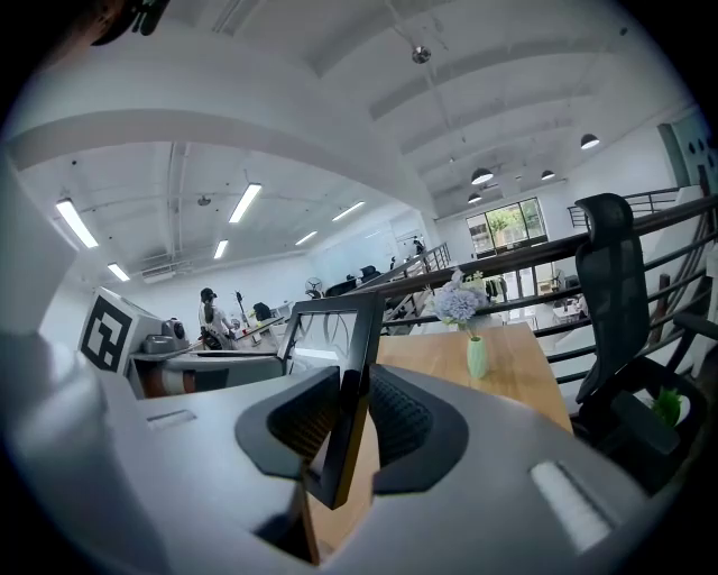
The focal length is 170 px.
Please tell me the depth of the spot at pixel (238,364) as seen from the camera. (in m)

Approximately 0.119 m.

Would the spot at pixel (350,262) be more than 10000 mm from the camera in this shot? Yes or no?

No.

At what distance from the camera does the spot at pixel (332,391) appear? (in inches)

Approximately 3.7 in.

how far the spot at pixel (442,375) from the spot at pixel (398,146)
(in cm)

Approximately 463.5 cm.

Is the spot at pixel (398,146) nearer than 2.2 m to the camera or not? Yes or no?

No.

